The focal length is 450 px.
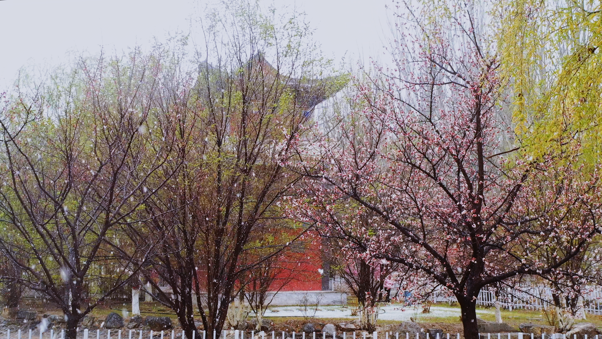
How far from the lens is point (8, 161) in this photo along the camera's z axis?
26.4 feet

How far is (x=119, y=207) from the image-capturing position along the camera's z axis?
3.75m

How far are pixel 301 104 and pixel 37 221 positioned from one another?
3.26m

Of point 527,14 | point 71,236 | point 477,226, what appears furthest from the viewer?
point 71,236

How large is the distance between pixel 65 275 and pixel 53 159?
353 centimetres

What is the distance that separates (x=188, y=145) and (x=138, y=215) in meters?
1.27

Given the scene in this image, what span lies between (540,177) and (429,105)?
8.50 feet

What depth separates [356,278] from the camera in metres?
10.2

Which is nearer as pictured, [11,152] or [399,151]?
[399,151]

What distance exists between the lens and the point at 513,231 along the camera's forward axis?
533cm

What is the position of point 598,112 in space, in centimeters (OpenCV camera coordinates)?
(220, -42, 332)

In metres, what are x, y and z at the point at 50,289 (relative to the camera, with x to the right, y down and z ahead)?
(-2.44, 1.17, 4.36)

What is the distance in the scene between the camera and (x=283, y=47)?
561 cm

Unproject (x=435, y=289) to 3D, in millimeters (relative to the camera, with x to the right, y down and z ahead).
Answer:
(1661, 1481, 5520)

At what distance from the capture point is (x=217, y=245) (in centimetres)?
504

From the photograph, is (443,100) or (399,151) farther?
(443,100)

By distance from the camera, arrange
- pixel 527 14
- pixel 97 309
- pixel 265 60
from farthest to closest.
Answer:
pixel 97 309 → pixel 265 60 → pixel 527 14

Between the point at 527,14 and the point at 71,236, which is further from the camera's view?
the point at 71,236

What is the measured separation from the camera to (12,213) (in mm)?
3703

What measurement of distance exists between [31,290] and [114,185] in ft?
40.8

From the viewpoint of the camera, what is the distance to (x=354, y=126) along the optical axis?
20.7ft

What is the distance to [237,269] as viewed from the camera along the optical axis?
25.3 feet

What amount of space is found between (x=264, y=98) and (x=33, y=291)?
14.3 meters
